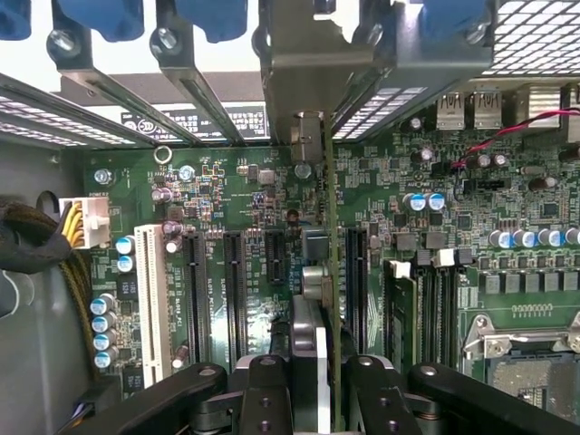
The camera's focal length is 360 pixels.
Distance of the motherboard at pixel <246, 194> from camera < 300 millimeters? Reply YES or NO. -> YES
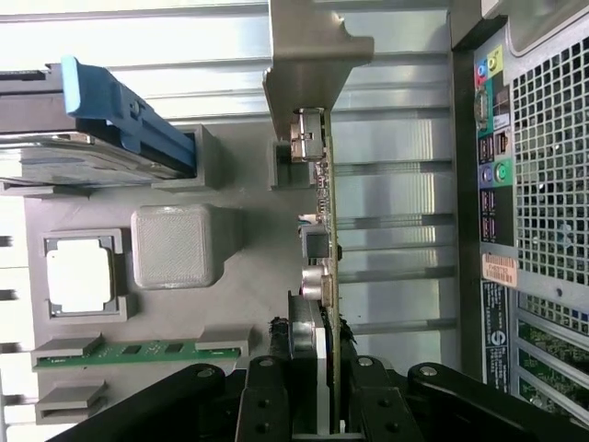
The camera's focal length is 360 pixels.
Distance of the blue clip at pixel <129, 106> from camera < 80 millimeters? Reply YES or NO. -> NO
